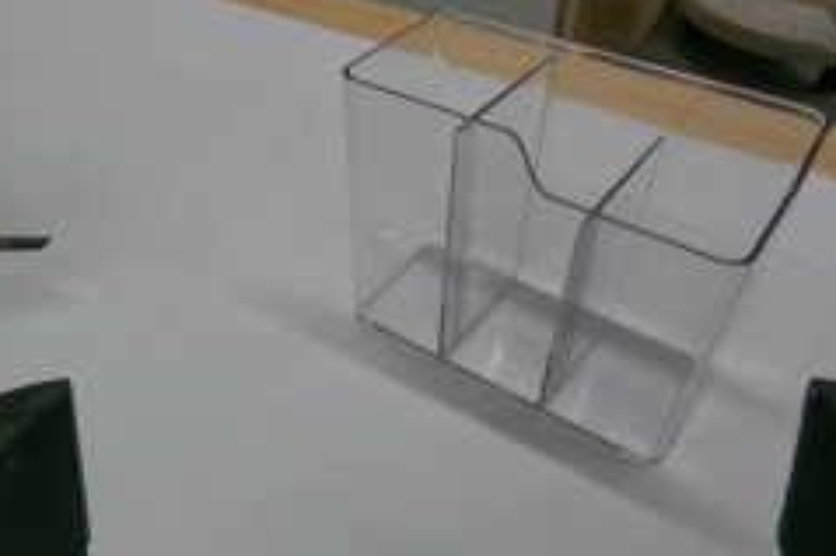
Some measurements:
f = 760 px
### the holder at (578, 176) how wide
12.4 centimeters

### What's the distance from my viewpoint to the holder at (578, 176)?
Maybe 26.3 centimeters.

